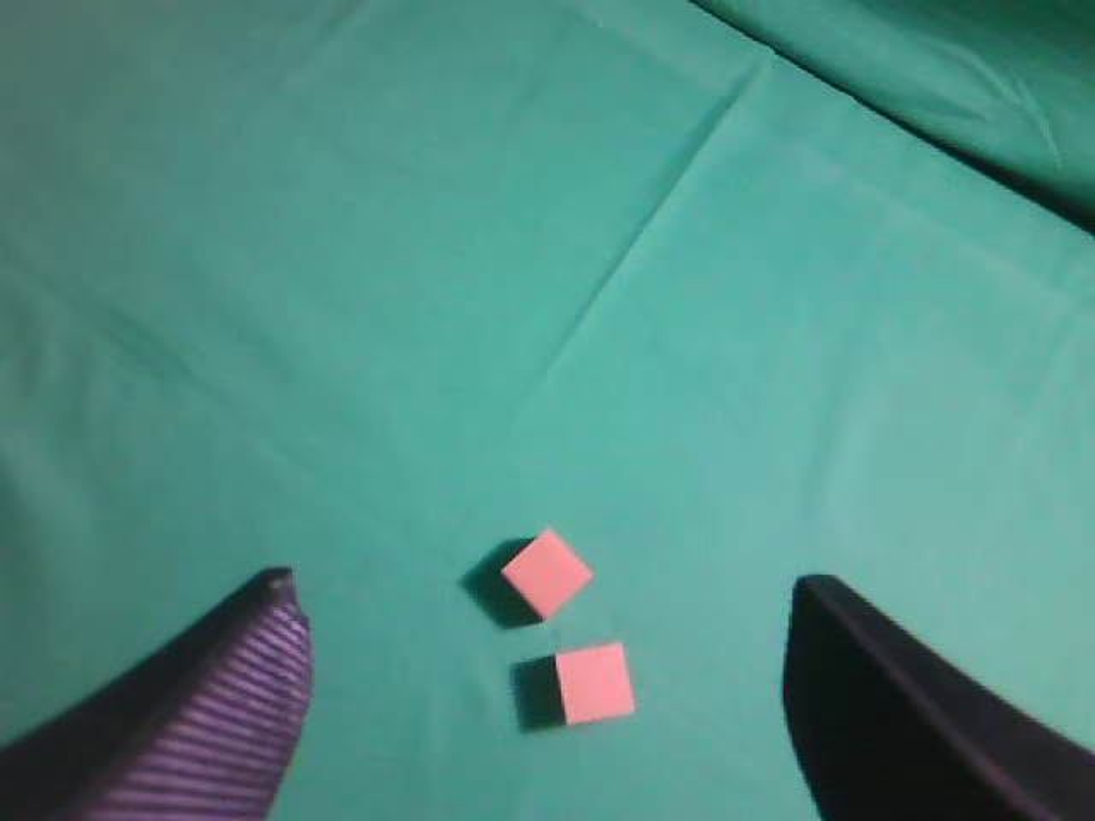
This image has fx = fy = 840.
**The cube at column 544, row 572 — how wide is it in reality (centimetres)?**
2.9 centimeters.

